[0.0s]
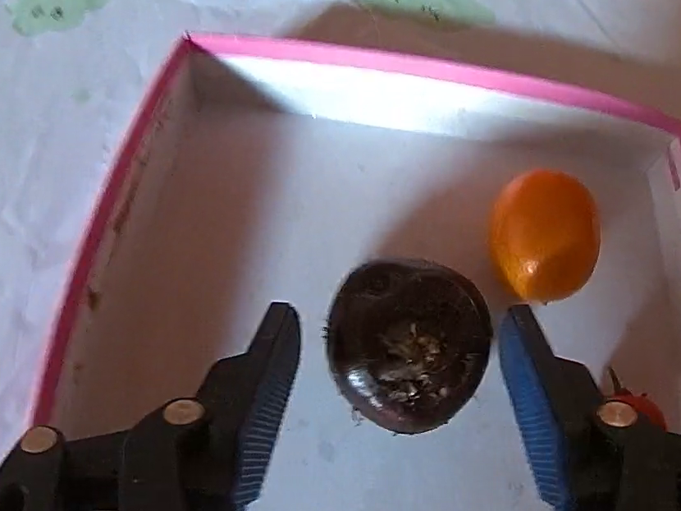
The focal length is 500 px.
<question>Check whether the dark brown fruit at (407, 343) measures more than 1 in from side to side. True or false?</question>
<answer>true</answer>
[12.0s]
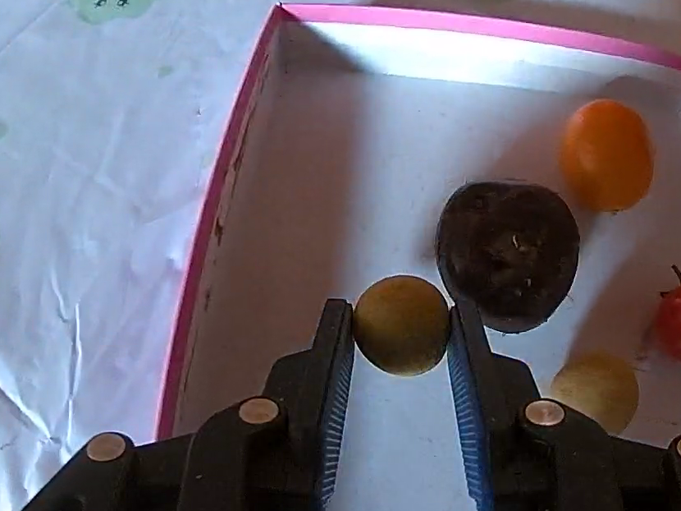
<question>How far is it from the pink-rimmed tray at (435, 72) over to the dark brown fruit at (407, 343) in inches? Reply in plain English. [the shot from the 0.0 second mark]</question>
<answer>Taking depth into account, the pink-rimmed tray at (435, 72) and the dark brown fruit at (407, 343) are 3.6 in apart.</answer>
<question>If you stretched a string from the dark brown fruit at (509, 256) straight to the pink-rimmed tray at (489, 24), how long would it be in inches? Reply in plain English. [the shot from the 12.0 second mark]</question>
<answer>Taking depth into account, the dark brown fruit at (509, 256) and the pink-rimmed tray at (489, 24) are 3.8 in apart.</answer>
